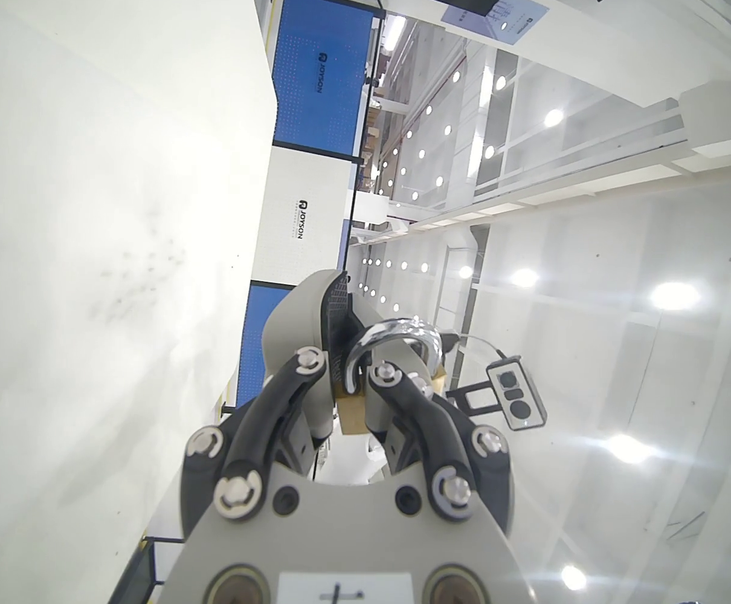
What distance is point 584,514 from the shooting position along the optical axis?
399.0cm

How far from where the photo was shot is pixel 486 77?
5257 millimetres

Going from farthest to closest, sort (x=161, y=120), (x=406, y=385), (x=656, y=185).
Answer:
(x=656, y=185)
(x=161, y=120)
(x=406, y=385)

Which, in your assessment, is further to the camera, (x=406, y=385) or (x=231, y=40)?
(x=231, y=40)

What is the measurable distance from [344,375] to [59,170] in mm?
154

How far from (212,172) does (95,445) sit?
0.261 metres

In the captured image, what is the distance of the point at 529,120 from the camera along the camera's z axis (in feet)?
15.333

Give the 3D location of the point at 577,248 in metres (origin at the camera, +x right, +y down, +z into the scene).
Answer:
(3.320, -0.829, 4.505)

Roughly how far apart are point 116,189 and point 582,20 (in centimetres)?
373.1

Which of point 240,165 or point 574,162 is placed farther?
point 574,162

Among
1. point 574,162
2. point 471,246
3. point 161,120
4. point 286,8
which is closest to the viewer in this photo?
point 161,120

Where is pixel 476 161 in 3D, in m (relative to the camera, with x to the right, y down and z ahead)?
(2.171, -2.743, 5.637)

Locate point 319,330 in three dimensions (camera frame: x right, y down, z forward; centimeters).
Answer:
(-1.7, 1.0, 10.6)

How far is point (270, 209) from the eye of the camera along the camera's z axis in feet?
9.356

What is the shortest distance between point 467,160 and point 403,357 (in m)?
6.557

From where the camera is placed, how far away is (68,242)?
0.414 feet

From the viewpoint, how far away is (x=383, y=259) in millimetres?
8173

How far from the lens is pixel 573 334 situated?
445.1cm

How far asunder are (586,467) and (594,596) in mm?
1826

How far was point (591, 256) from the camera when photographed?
14.197 ft

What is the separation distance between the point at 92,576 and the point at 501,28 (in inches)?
152.93

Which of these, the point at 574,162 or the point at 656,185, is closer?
the point at 656,185

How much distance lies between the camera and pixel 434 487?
61 mm
